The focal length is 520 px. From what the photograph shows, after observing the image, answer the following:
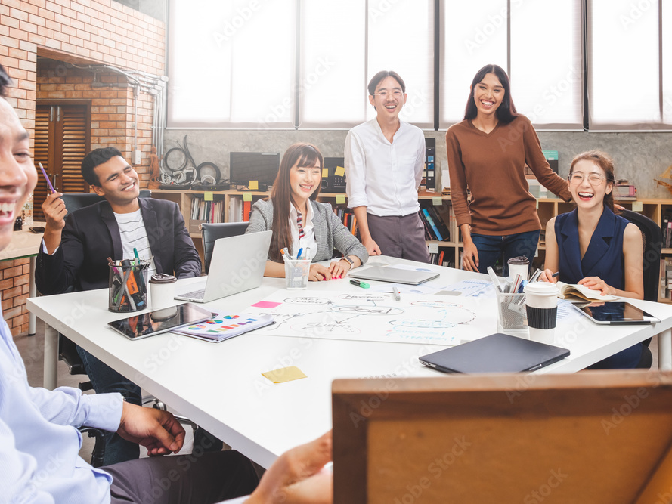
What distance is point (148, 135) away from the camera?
559 centimetres

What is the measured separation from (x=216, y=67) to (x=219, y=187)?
4.79 ft

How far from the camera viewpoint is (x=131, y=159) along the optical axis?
535cm

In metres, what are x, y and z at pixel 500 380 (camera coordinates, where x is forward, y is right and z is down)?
(0.37, 0.12, 0.09)

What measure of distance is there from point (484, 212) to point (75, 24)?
12.8ft

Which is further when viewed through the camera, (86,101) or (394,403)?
(86,101)

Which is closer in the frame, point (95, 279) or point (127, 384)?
point (127, 384)

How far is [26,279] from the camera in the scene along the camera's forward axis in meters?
3.89

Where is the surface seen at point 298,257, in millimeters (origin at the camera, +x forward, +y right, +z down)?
(2001, -142, 20)

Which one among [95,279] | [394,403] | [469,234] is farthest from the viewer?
[469,234]

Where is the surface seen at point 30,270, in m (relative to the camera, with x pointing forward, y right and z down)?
(3.67, -2.14, 0.13)

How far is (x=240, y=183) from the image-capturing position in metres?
5.28

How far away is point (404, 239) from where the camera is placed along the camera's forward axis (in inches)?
119

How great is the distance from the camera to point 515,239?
2.64m

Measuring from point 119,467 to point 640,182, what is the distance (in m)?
5.11

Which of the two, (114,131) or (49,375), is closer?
(49,375)

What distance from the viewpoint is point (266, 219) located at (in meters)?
2.42

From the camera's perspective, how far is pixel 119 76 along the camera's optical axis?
5211mm

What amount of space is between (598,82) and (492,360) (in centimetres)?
473

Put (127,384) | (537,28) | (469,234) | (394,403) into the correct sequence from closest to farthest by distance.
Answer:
(394,403), (127,384), (469,234), (537,28)

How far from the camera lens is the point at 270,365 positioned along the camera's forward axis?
116 cm

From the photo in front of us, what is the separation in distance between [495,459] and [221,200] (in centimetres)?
515

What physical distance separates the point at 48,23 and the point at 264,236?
138 inches
